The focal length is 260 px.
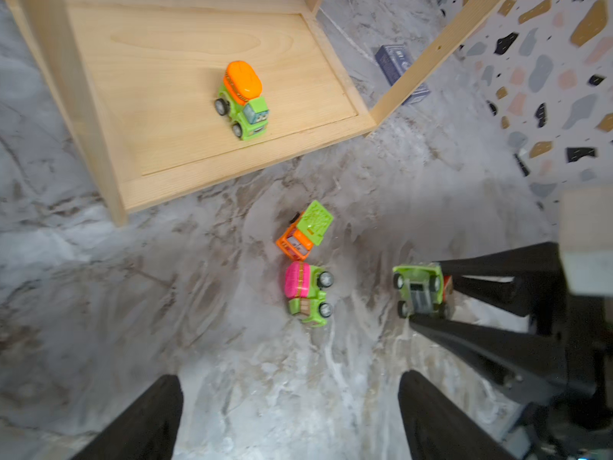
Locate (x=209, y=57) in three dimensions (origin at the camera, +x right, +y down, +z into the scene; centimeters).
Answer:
(-9.2, -15.2, 24.3)

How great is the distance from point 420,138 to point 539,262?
29.5 cm

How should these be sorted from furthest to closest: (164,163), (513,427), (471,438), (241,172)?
(513,427) > (241,172) > (164,163) > (471,438)

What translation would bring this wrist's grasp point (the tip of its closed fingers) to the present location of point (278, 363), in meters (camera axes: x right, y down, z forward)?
(-0.017, 0.048, 0.113)

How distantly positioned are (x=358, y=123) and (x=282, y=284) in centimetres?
20.5

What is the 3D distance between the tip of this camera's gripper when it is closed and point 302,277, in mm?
120

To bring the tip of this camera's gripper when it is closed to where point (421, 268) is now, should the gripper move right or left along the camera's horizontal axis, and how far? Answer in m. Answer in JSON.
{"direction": "right", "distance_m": 0.086}

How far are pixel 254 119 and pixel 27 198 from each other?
0.167 m

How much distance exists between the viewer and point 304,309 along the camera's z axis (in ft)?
0.677

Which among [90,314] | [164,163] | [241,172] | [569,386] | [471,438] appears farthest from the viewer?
[241,172]

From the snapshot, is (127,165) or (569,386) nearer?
(569,386)

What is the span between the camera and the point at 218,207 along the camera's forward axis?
22.3 cm

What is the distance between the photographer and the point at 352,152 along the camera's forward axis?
331 millimetres

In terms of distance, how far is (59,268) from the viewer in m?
0.157

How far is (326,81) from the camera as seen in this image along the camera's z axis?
0.317 meters

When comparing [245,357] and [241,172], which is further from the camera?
[241,172]

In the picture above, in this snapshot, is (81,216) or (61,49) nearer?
(61,49)

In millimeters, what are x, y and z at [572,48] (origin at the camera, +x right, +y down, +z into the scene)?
(493, -317, 528)

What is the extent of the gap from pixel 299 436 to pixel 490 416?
24.6 cm

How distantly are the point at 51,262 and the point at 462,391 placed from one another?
0.395m

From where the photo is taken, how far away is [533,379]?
14.1 centimetres

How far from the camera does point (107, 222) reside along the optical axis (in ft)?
0.586

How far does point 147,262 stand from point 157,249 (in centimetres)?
1.1

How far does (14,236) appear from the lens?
15.1 cm

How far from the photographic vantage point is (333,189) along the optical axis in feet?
0.973

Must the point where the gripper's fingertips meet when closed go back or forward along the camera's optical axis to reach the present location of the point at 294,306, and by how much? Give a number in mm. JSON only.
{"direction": "forward", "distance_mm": 119}

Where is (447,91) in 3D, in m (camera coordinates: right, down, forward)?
(0.265, -0.245, 0.517)
